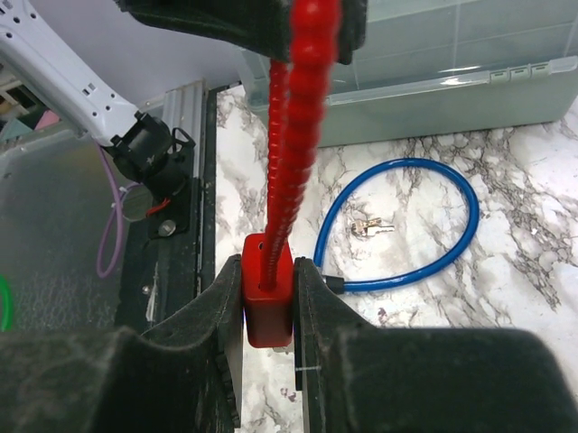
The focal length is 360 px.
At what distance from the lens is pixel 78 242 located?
0.611 metres

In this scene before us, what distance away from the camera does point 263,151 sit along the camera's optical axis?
600 millimetres

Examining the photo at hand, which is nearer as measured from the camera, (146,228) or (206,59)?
(146,228)

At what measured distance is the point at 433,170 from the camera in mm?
482

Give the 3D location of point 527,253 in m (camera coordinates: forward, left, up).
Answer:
(0.390, -0.263, -0.038)

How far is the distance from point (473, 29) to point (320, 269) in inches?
12.39

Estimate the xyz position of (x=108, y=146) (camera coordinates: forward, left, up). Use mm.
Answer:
(480, 250, 99)

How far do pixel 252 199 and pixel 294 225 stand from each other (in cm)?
9.0

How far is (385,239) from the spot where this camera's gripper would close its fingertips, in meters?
0.325

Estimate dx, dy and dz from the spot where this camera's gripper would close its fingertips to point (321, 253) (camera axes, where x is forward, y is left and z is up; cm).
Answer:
(30.7, -4.5, -2.4)

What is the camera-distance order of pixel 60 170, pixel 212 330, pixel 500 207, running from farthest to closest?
pixel 60 170, pixel 500 207, pixel 212 330

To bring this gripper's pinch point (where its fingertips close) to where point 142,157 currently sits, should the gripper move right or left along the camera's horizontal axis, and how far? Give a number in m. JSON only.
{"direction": "left", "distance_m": 0.206}

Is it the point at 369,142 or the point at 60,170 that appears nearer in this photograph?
the point at 369,142

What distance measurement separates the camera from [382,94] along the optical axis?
429 mm

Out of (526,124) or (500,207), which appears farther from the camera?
(526,124)

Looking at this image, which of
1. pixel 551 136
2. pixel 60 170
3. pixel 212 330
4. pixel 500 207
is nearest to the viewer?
pixel 212 330

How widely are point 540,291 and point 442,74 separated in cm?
26.3

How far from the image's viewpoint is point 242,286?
12.3 centimetres

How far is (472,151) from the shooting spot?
1.573ft

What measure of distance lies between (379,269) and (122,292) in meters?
0.374

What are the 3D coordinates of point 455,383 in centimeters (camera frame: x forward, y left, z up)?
(3.1, -1.5, -1.5)

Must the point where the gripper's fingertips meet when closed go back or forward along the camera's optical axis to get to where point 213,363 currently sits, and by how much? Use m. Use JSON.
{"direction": "back", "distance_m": 0.068}

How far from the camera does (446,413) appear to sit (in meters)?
0.030

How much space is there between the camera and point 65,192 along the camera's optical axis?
700 mm

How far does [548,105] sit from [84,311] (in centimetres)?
69.5

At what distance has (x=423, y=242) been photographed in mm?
433

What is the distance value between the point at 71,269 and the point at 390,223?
1.684ft
